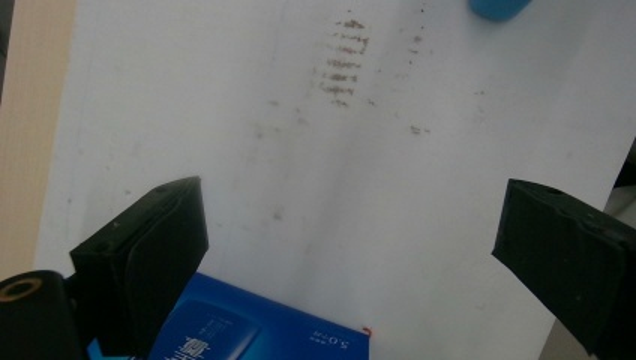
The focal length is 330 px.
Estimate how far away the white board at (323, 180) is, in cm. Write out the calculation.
Real span ≈ 51.9 cm
Edge pixels: (50, 180), (612, 180)
Span in the image = 612 − 50 = 562 px
Depth = focal length × real span ÷ span in the image = 330 × 51.9 ÷ 562 = 30.5 cm
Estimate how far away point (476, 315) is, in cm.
28.3
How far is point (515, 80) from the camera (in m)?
0.260
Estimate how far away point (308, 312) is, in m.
0.306
